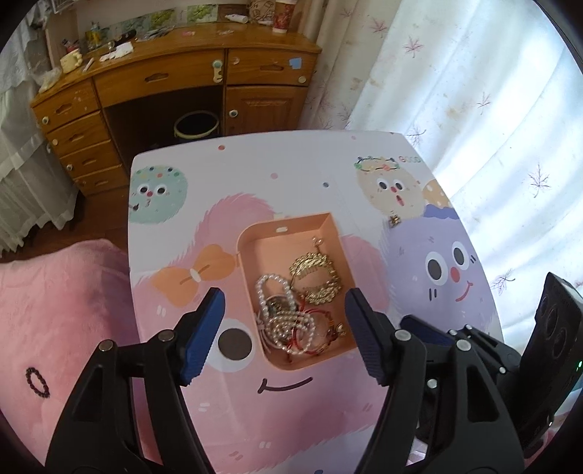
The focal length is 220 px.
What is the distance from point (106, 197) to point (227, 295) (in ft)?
3.832

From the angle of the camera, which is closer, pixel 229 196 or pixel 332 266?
pixel 332 266

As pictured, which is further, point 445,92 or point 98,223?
point 98,223

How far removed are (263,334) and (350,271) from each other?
131mm

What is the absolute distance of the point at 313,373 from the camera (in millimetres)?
243

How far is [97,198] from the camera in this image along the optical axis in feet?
3.027

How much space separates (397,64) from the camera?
41.3cm

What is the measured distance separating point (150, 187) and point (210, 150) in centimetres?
13.1

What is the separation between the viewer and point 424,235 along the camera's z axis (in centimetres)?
38.3

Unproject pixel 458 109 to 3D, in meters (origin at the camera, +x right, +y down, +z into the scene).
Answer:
(0.393, -0.272, 0.341)

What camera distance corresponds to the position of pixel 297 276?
0.299 meters

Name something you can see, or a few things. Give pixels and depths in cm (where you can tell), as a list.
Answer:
- cartoon-printed bench [292,171]: 38.9 cm
- peach tray [330,222]: 30.2 cm
- pink blanket [66,292]
- gold chain necklace [317,279]
- dark bead ring [36,381]
- pearl bracelet [272,292]

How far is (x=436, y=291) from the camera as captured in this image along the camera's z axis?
0.331 meters

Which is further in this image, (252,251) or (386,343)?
(252,251)

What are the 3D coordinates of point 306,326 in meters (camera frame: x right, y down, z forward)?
(0.024, 0.113, 0.242)

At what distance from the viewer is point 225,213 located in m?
0.326

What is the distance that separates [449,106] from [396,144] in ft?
0.619

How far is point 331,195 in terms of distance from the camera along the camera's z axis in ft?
1.245
